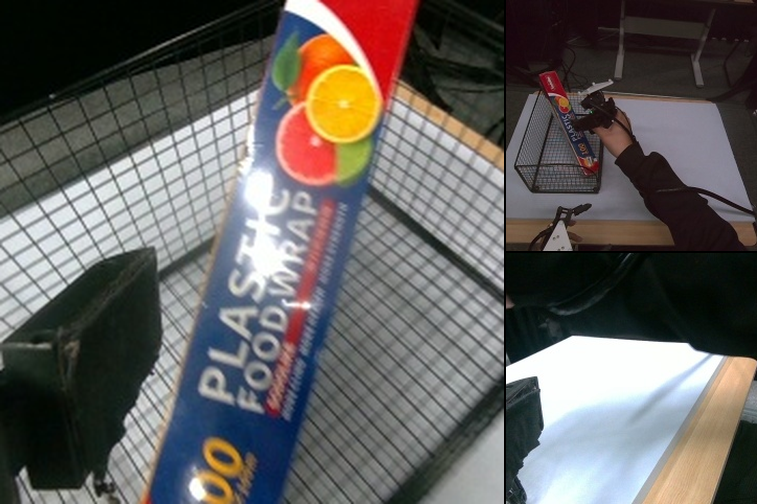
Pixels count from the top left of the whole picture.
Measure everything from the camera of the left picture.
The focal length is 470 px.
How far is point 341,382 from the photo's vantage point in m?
0.28

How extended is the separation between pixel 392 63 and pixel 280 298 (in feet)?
0.33

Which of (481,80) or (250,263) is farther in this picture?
(481,80)

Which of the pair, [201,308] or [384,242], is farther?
[384,242]

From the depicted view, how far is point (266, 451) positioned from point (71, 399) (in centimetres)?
12.5

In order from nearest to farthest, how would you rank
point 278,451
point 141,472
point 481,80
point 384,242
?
point 278,451, point 141,472, point 384,242, point 481,80

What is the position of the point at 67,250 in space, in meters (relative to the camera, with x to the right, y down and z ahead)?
(-0.132, -0.001, 0.351)

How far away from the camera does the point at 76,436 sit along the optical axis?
0.07 m

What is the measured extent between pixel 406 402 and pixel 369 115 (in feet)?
0.59

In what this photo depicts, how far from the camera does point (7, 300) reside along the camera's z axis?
331mm

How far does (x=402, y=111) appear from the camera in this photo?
418 mm

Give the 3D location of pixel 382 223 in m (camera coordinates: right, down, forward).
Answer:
(0.099, -0.022, 0.347)

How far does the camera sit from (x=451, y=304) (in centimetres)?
30.7

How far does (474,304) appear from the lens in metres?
0.31

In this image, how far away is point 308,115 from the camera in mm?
178

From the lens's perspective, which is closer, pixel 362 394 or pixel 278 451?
pixel 278 451

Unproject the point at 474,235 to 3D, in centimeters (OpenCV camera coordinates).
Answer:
(16.6, -1.2, 33.4)

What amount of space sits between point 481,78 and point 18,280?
4.570 ft

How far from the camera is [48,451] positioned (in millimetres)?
67

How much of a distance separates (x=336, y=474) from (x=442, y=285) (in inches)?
5.70

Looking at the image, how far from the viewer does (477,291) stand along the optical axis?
310mm

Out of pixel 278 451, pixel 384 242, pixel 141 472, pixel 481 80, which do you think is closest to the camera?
pixel 278 451
